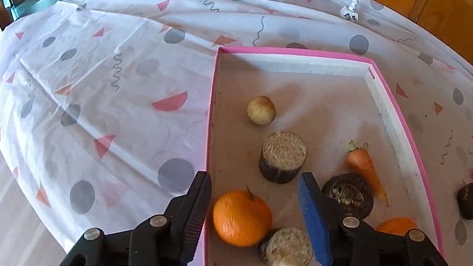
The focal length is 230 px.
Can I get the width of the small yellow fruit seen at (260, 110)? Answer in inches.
That'd be about 1.0 in.

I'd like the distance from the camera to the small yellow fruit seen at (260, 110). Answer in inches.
7.7 in from the camera.

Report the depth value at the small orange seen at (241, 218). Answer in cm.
I'd say 12.4 cm.

